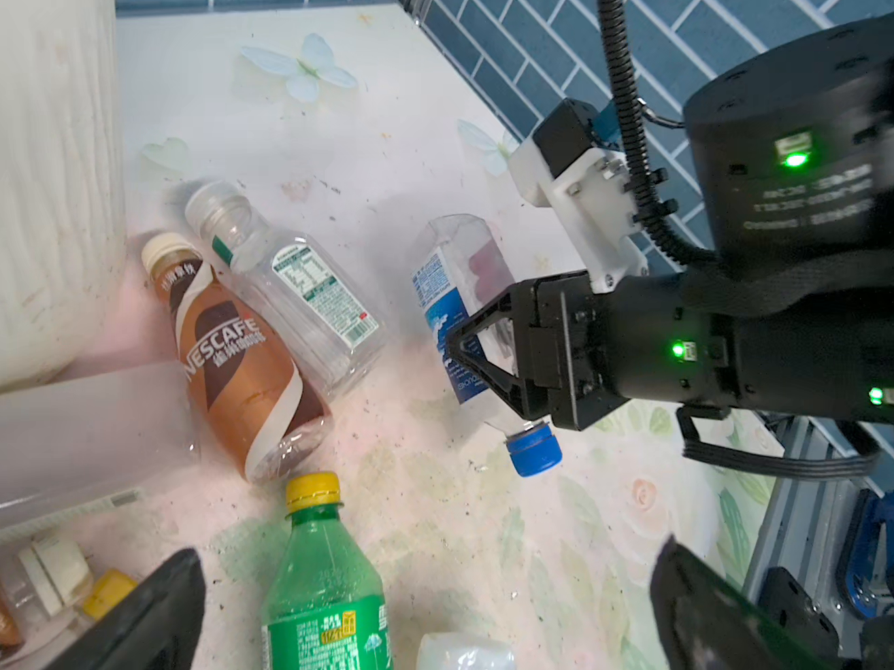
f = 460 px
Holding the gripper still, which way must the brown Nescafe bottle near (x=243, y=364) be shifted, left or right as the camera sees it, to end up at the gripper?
right
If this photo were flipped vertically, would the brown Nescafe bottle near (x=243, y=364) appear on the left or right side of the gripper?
left
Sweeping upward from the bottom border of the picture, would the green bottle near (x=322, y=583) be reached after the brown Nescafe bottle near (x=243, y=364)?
no
